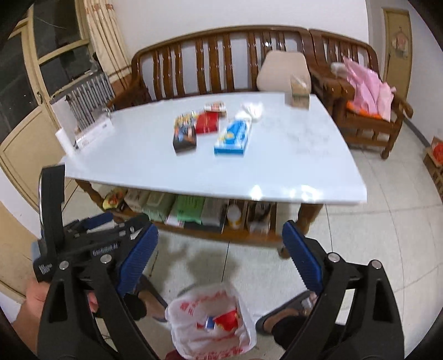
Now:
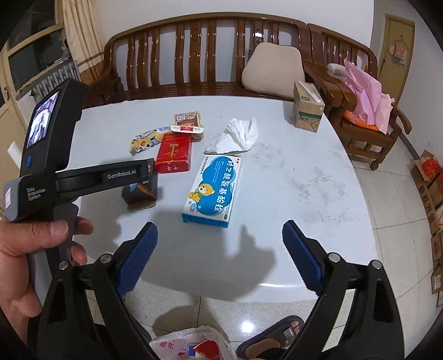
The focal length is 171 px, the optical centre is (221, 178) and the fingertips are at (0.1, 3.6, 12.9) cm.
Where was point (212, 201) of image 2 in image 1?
[234, 141]
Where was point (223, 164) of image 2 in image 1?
[239, 123]
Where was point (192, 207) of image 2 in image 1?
[220, 144]
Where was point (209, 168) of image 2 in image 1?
[230, 126]
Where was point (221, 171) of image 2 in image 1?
[238, 127]
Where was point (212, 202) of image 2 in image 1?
[233, 141]
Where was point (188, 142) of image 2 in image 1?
[216, 117]
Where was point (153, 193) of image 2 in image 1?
[194, 141]
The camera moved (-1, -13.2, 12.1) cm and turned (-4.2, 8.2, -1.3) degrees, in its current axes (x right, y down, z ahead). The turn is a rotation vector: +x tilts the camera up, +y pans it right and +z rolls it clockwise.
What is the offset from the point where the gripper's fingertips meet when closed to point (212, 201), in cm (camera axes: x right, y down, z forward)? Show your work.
Match in image 1: (234, 141)
Lens distortion: small
With the camera's turn undone = (234, 141) rotated by (4.2, -8.2, 1.3) degrees = (210, 128)
Disparity in y = 128 - 201 = -73 px
Pixels from centre = 128 - 178 = -50 px
Depth = (focal length × move down - pixels from centre × move ahead) / disparity = (171 × (-13.2) - (-50) × 12.1) / (-73) = (-2257.2 - (-605)) / (-73) = -1652.2 / (-73) = 22.6 cm
Right of the camera = (x - centre x) × depth / focal length = (212 - 221) × 22.6 / 171 = -1.2 cm
Down from the camera = (y - centre y) × depth / focal length = (201 - 178) × 22.6 / 171 = 3.0 cm
Offset = (right, down, depth) - fingertips = (-1.2, 3.0, 22.6) - (0.1, 3.6, 12.9) = (-1.3, -0.6, 9.7) cm
Between the fingers? no
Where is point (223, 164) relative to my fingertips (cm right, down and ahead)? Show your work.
Match in image 1: (239, 123)
Lens distortion: small
With the camera's turn undone = (239, 123) rotated by (4.2, -8.2, 1.3) degrees = (216, 109)
Disparity in y = 109 - 164 = -55 px
Pixels from centre = 109 - 178 = -69 px
Depth = (focal length × move down - pixels from centre × move ahead) / disparity = (171 × (-13.2) - (-69) × 12.1) / (-55) = (-2257.2 - (-834.9)) / (-55) = -1422.3 / (-55) = 25.9 cm
Right of the camera = (x - centre x) × depth / focal length = (223 - 221) × 25.9 / 171 = 0.3 cm
Down from the camera = (y - centre y) × depth / focal length = (164 - 178) × 25.9 / 171 = -2.1 cm
Offset = (right, down, depth) - fingertips = (0.3, -2.1, 25.9) - (0.1, 3.6, 12.9) = (0.2, -5.7, 13.0) cm
Between the fingers? no
